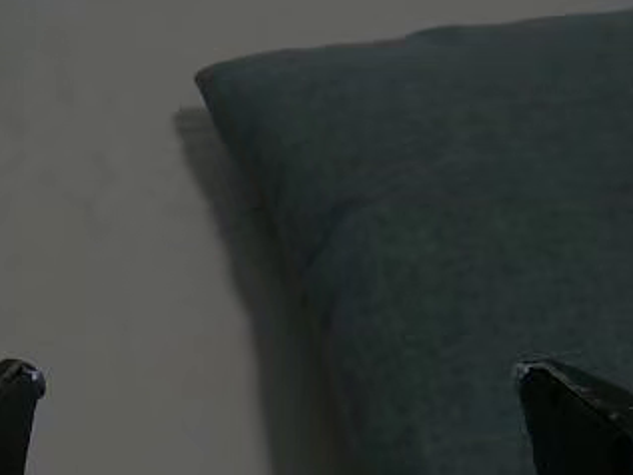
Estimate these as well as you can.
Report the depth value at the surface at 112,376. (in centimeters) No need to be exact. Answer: 38 cm.
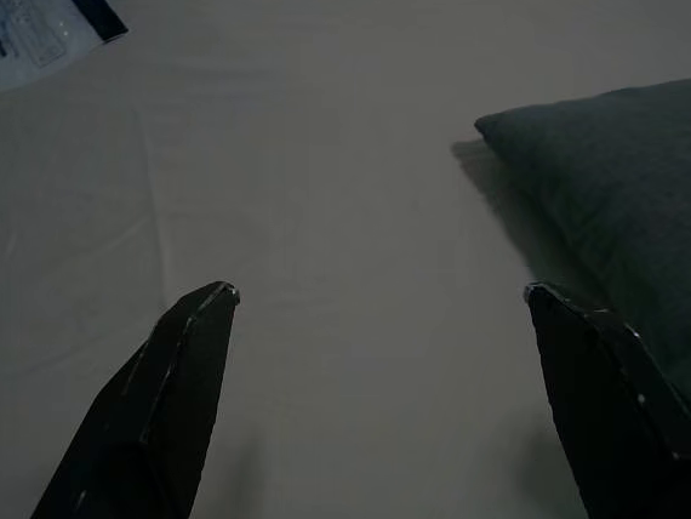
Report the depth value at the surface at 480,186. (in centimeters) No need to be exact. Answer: 47 cm.
